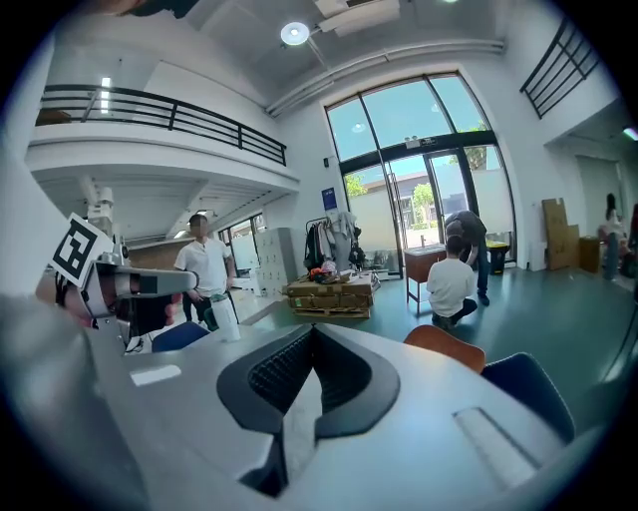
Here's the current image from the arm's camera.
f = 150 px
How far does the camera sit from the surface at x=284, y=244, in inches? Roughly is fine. about 141 inches
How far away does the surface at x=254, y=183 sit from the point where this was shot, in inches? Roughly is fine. about 97 inches
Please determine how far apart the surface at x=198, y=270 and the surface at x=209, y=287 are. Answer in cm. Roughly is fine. about 20 centimeters
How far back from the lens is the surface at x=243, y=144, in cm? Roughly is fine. about 241 centimeters
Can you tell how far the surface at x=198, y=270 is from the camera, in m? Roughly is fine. about 1.24 meters
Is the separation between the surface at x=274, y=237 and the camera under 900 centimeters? yes
